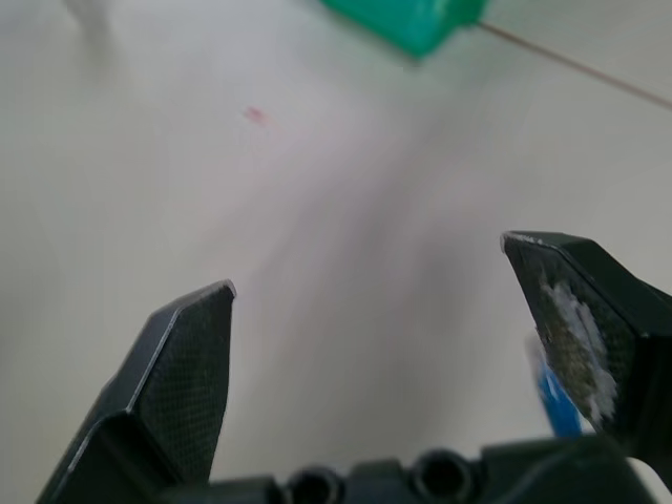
**Question:** How far into the scene is pixel 597,361, counting from the camera (millimetres)?
**Answer:** 67 mm

**Question:** how far away is pixel 153,479 from the camera in this shot
(Unit: millimetres)
**Answer:** 65 mm

**Question:** How far is pixel 193,373 from pixel 623,432 (millimetres)?
**Answer:** 72 mm

**Question:** Q: distance between pixel 628,299 and pixel 153,479 (millimetres)?
**Answer:** 79 mm

**Question:** How far away does pixel 628,299 sit from the point where this was shot (millimetres)?
**Answer:** 63 mm

